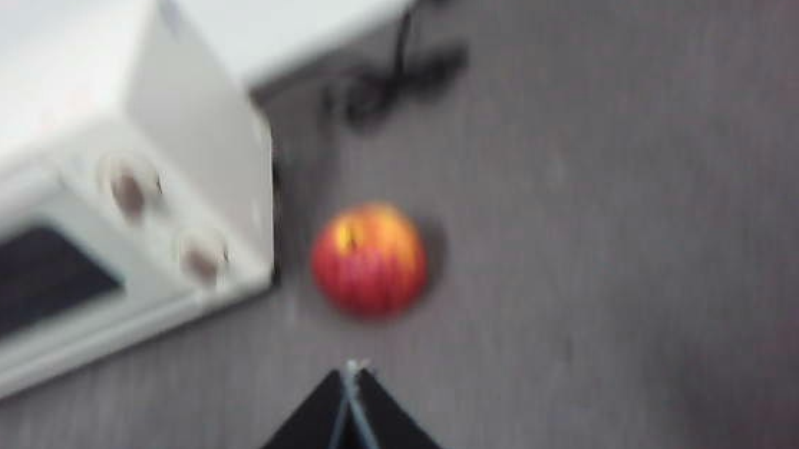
The approach depth from the fingertips to the apple is about 10 inches.
To reach the apple, the hand has to go right.
